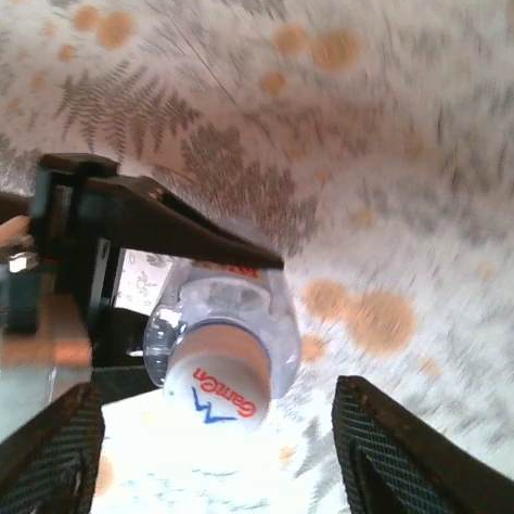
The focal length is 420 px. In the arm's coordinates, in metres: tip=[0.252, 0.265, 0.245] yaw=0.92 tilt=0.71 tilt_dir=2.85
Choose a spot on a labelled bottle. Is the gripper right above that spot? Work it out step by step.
Labelled bottle: pixel (222, 337)
Where the gripper would land: (241, 388)
Error right in the picture ≈ -0.006 m
Error up in the picture ≈ 0.014 m
Picture right, in the arm's axes = (cos(yaw), sin(yaw)) = (cos(0.92), sin(0.92)) = (0.606, 0.796)
Picture up, in the arm's axes = (-sin(yaw), cos(yaw)) = (-0.796, 0.606)
Move = error right × picture right + error up × picture up = -0.006 × (0.606, 0.796) + 0.014 × (-0.796, 0.606) = (-0.015, 0.004) m
Goal = tip + move = (0.252, 0.265) + (-0.015, 0.004) = (0.237, 0.269) m
Distance to move = √((-0.015)² + 0.004²) = 0.016 m
Lined up (within 0.02 m)? 0.016 < 0.02, so yes
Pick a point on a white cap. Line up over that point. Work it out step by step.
White cap: pixel (217, 377)
Where the gripper would land: (241, 388)
Error right in the picture ≈ -0.007 m
Error up in the picture ≈ 0.004 m
Picture right, in the arm's axes = (cos(yaw), sin(yaw)) = (cos(0.92), sin(0.92)) = (0.606, 0.796)
Picture up, in the arm's axes = (-sin(yaw), cos(yaw)) = (-0.796, 0.606)
Move = error right × picture right + error up × picture up = -0.007 × (0.606, 0.796) + 0.004 × (-0.796, 0.606) = (-0.007, -0.003) m
Goal = tip + move = (0.252, 0.265) + (-0.007, -0.003) = (0.245, 0.262) m
Distance to move = √((-0.007)² + (-0.003)²) = 0.008 m
Already lined up (within 0.02 m)? 0.008 < 0.02, so yes
